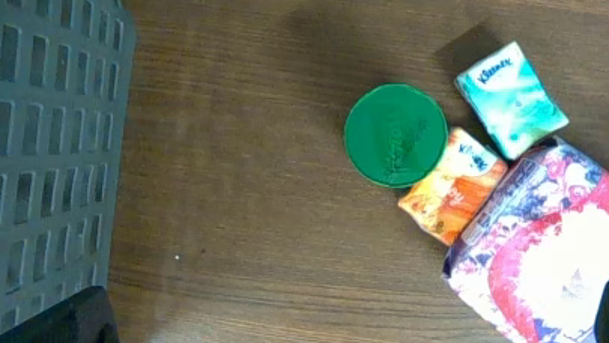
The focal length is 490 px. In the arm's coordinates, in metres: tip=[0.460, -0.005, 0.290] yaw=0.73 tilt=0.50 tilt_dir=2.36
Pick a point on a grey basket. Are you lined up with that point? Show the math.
Grey basket: pixel (5, 29)
Where the gripper would land: (370, 198)
Offset right in the image ≈ -0.180 m
Offset up in the image ≈ 0.091 m
Image right, in the arm's axes = (cos(yaw), sin(yaw)) = (cos(0.73), sin(0.73)) = (0.745, 0.667)
Image up, in the arm's axes = (-sin(yaw), cos(yaw)) = (-0.667, 0.745)
Move = offset right × image right + offset up × image up = -0.180 × (0.745, 0.667) + 0.091 × (-0.667, 0.745) = (-0.195, -0.052) m
Goal = tip + move = (0.460, -0.005) + (-0.195, -0.052) = (0.265, -0.057) m
Length of the move = √((-0.195)² + (-0.052)²) = 0.202 m
Lined up (within 0.02 m)? 0.202 ≥ 0.02, so no
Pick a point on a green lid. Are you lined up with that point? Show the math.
Green lid: pixel (396, 128)
Where the gripper would land: (370, 198)
Offset right in the image ≈ 0.016 m
Offset up in the image ≈ 0.050 m
Image right, in the arm's axes = (cos(yaw), sin(yaw)) = (cos(0.73), sin(0.73)) = (0.745, 0.667)
Image up, in the arm's axes = (-sin(yaw), cos(yaw)) = (-0.667, 0.745)
Move = offset right × image right + offset up × image up = 0.016 × (0.745, 0.667) + 0.050 × (-0.667, 0.745) = (-0.021, 0.048) m
Goal = tip + move = (0.460, -0.005) + (-0.021, 0.048) = (0.439, 0.043) m
Length of the move = √((-0.021)² + 0.048²) = 0.052 m
Lined up (within 0.02 m)? 0.052 ≥ 0.02, so no
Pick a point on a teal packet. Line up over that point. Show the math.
Teal packet: pixel (499, 84)
Where the gripper would land: (370, 198)
Offset right in the image ≈ 0.095 m
Offset up in the image ≈ 0.087 m
Image right, in the arm's axes = (cos(yaw), sin(yaw)) = (cos(0.73), sin(0.73)) = (0.745, 0.667)
Image up, in the arm's axes = (-sin(yaw), cos(yaw)) = (-0.667, 0.745)
Move = offset right × image right + offset up × image up = 0.095 × (0.745, 0.667) + 0.087 × (-0.667, 0.745) = (0.013, 0.128) m
Goal = tip + move = (0.460, -0.005) + (0.013, 0.128) = (0.473, 0.123) m
Length of the move = √(0.013² + 0.128²) = 0.129 m
Already lined up (within 0.02 m)? 0.129 ≥ 0.02, so no
